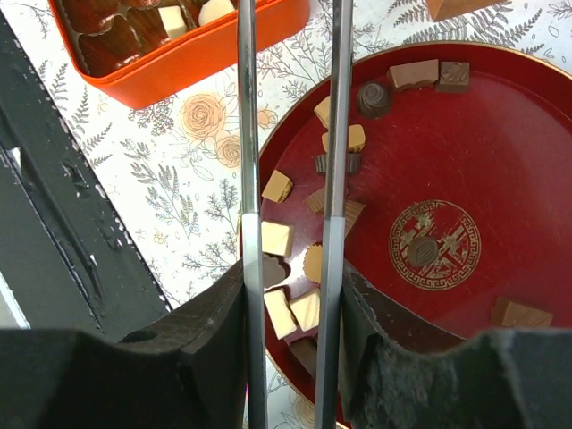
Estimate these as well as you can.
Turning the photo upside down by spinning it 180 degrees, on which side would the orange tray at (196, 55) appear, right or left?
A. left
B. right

B

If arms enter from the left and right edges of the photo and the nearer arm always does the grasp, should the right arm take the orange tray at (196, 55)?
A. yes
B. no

B

